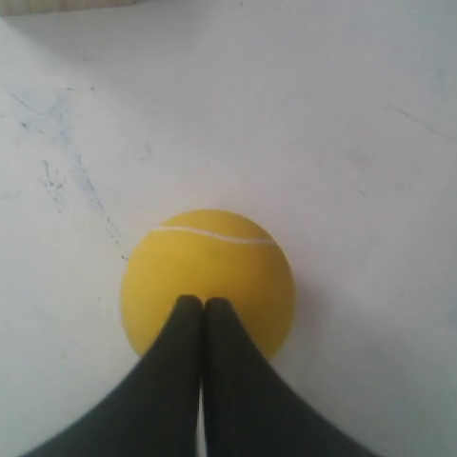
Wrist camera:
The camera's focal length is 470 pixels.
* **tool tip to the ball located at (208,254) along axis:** 20 millimeters
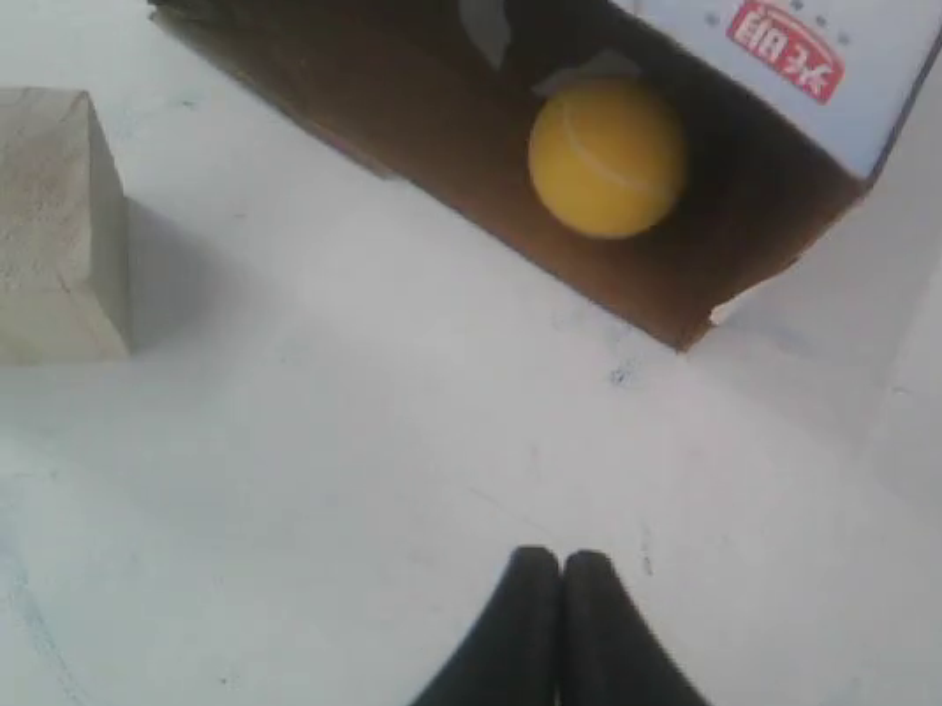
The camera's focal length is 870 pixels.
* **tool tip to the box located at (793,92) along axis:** 127 millimeters
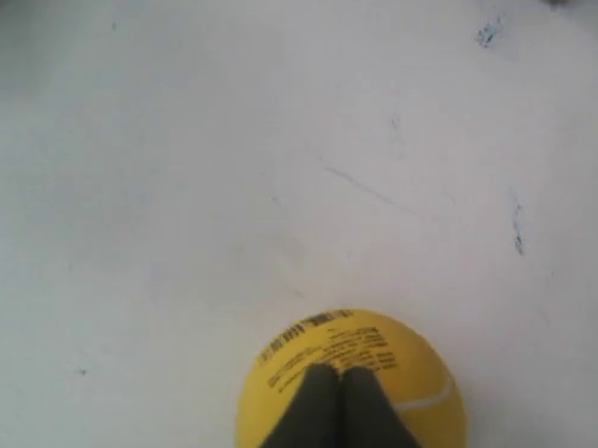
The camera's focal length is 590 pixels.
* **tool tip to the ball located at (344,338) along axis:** 18 millimeters
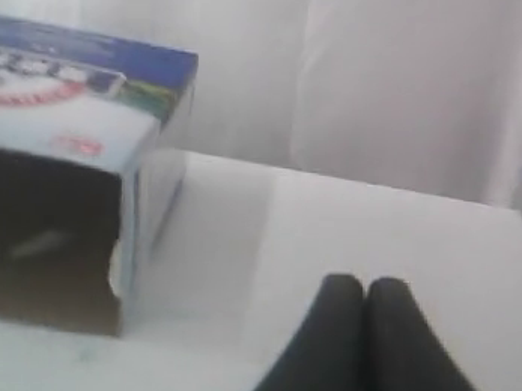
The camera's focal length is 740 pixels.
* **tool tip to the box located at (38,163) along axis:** 334 millimeters
